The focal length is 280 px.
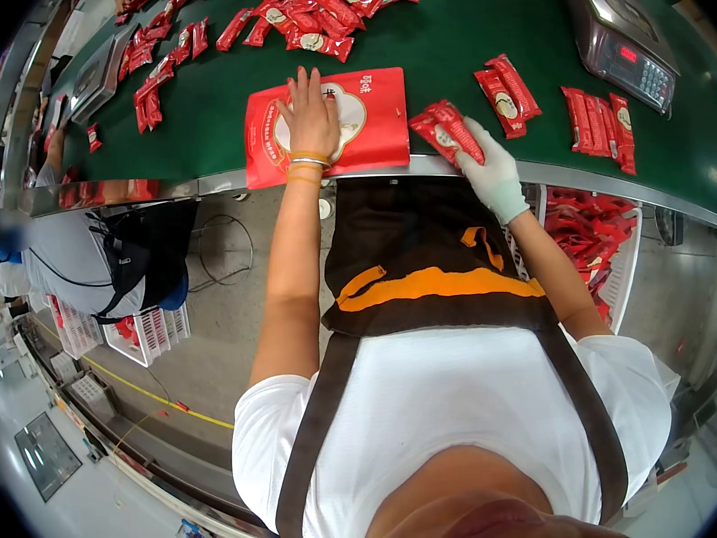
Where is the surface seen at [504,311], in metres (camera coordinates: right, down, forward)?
(0.125, 0.037, 0.211)

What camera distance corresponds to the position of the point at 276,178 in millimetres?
458

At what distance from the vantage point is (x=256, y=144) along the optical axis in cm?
43.7

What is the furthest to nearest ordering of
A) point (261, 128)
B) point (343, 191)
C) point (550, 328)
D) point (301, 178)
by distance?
point (343, 191)
point (261, 128)
point (301, 178)
point (550, 328)

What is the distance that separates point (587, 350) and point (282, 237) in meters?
0.394

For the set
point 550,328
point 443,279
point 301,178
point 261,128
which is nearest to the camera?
point 550,328

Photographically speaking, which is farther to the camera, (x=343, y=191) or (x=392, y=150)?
(x=343, y=191)

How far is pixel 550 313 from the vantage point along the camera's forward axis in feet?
0.645

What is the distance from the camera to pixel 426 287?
25.7 centimetres

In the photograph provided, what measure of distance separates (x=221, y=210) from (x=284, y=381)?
1148 millimetres

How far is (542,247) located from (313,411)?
0.345 m

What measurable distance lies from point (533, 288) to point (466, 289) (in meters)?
0.072

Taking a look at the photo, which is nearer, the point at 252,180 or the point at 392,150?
the point at 392,150

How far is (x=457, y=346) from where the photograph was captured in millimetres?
207

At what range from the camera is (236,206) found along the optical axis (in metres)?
1.153

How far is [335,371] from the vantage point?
222mm

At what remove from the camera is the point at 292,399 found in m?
0.241

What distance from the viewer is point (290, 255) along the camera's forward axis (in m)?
0.374

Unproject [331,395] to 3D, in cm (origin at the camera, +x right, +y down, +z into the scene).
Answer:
(-2.3, 10.5, 21.1)

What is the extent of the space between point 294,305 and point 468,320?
0.229 metres

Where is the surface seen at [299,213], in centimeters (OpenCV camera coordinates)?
(-8.3, -7.7, 37.6)

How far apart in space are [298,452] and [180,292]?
0.863 m

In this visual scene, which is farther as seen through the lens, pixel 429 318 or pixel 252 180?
pixel 252 180
